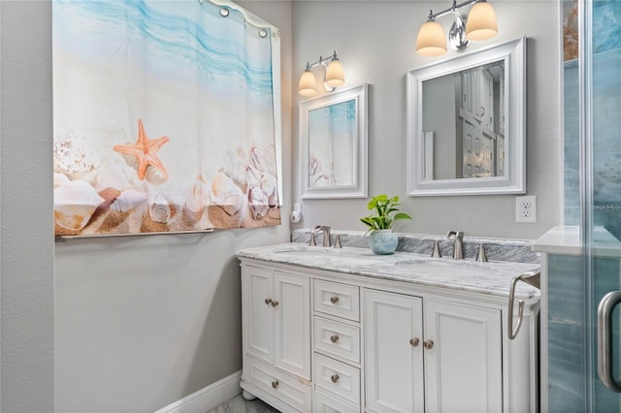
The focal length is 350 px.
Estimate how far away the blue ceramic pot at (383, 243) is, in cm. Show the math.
Edge pixels: (368, 241), (398, 241)
True span ≈ 15.5 cm
Span in pixels = 398 - 368 = 30 px
Distance from the camera = focal length · true span / span in pixels = 350 · 15.5 / 30 = 180.8 cm
